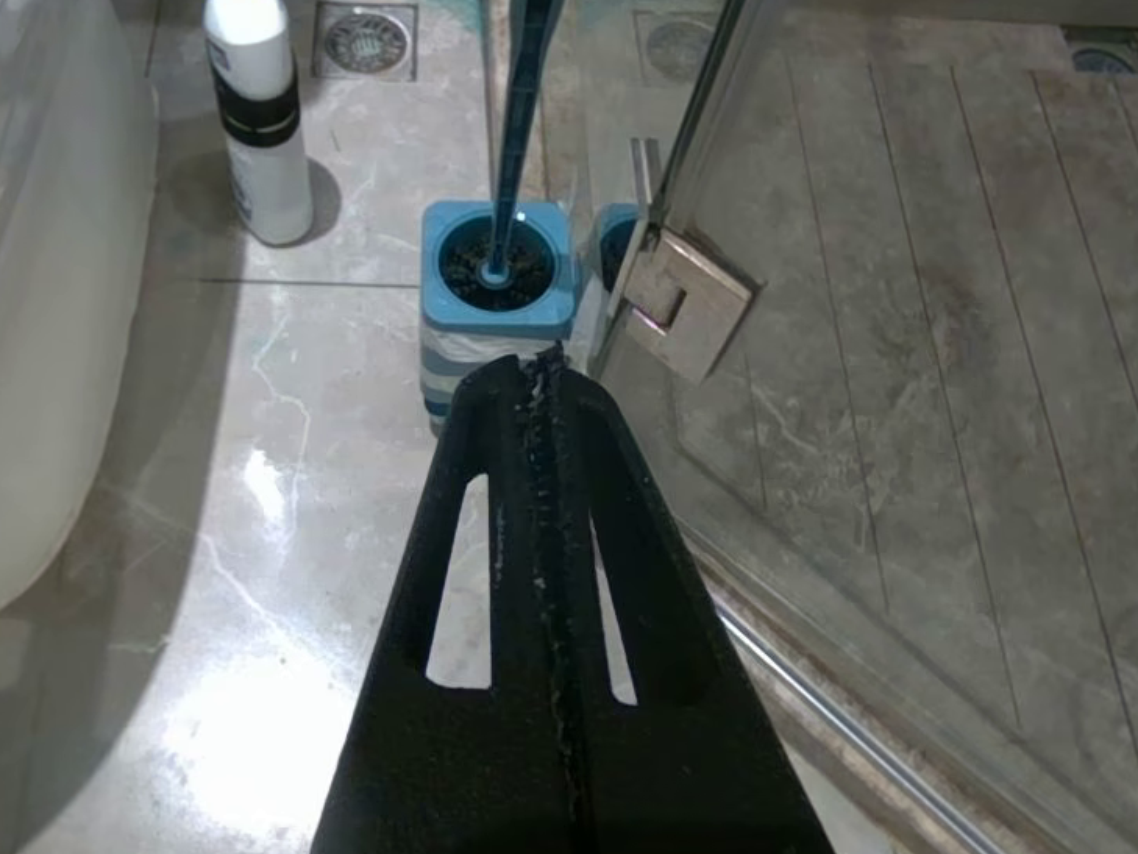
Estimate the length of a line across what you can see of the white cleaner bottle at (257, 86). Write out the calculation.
Real span ≈ 5.5 cm
Edge pixels: (216, 93), (295, 80)
Apparent span = √((295 - 216)² + (93 - 80)²) = 80 px
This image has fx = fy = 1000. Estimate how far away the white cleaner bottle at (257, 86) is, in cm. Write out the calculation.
Depth = focal length · real span / apparent span = 1000 · 5.5 / 80 = 68.8 cm
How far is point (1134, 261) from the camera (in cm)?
33.3
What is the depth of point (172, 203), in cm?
84.5
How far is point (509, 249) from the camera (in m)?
0.652
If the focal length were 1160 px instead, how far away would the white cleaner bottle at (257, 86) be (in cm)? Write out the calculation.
Depth = focal length · real span / apparent span = 1160 · 5.5 / 80 = 79.8 cm
